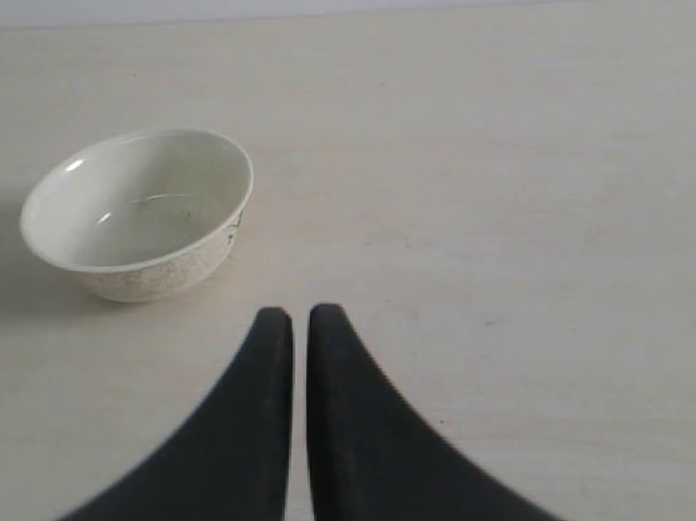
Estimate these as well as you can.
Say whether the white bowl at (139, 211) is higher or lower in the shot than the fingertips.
Higher.
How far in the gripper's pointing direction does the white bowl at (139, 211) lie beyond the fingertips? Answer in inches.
11.0 inches.
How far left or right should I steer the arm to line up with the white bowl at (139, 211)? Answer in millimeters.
99 millimeters left.
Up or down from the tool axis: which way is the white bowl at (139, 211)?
Down.
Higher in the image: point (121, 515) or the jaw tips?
The jaw tips.
